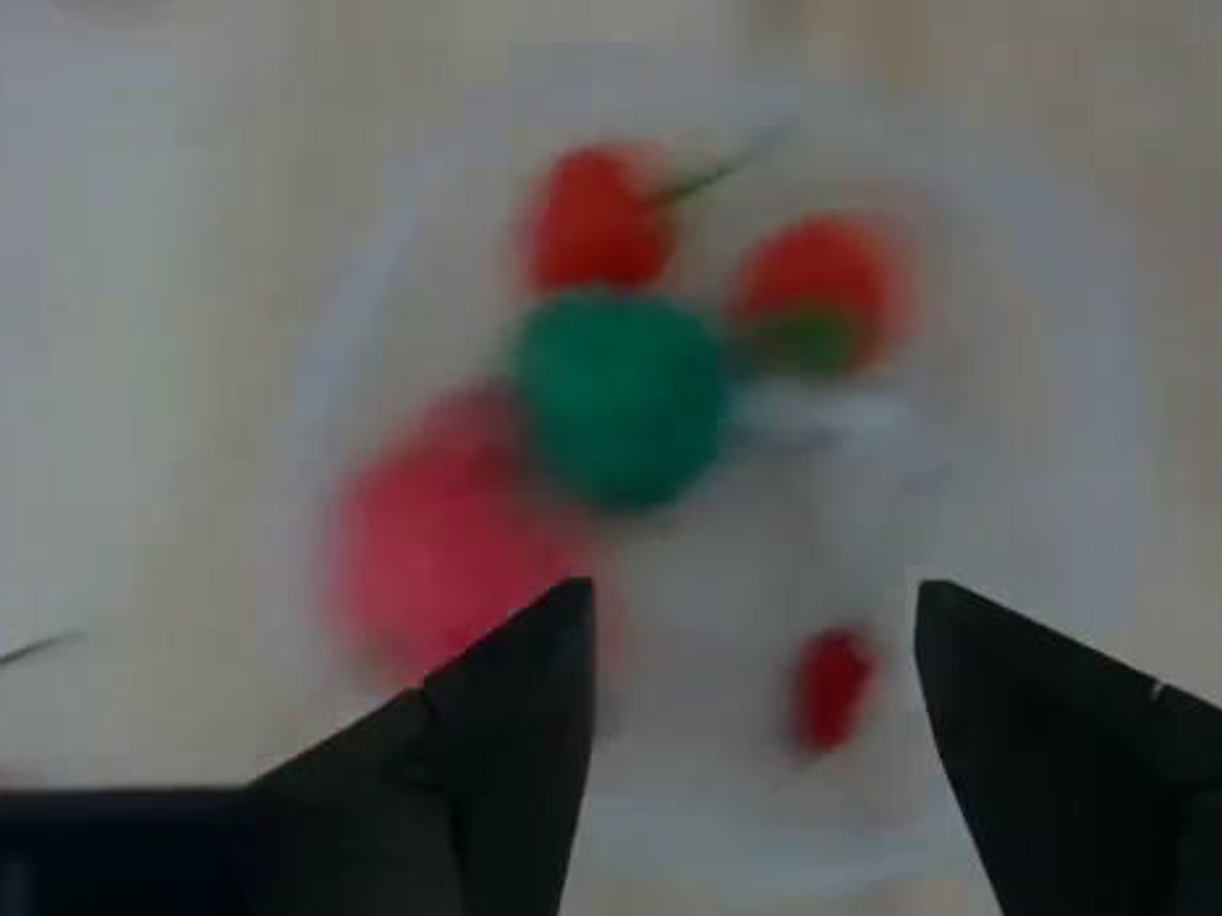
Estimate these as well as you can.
* **the red strawberry @ (836, 658) end-to-end length:** 31 millimetres
